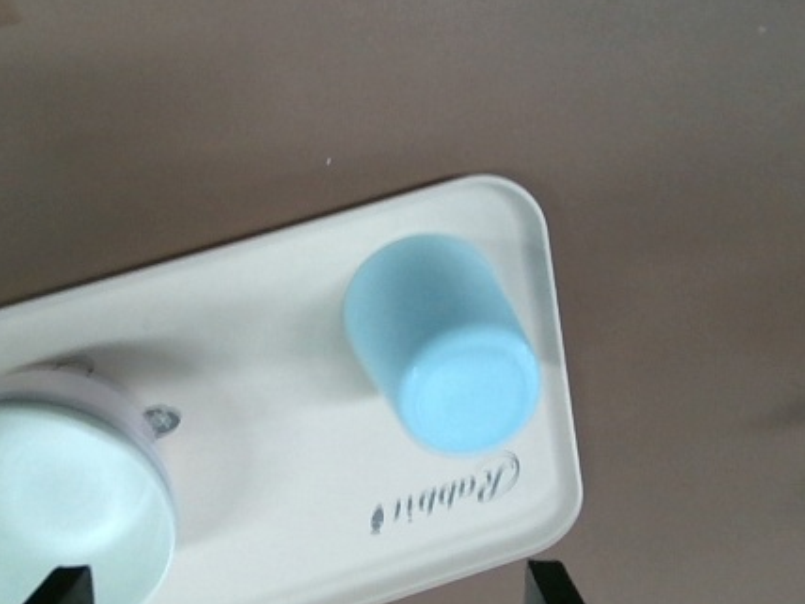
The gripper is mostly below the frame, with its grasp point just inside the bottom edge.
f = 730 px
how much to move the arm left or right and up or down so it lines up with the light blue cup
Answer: 3.7 cm right and 4.3 cm up
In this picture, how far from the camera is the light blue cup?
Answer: 26.2 cm
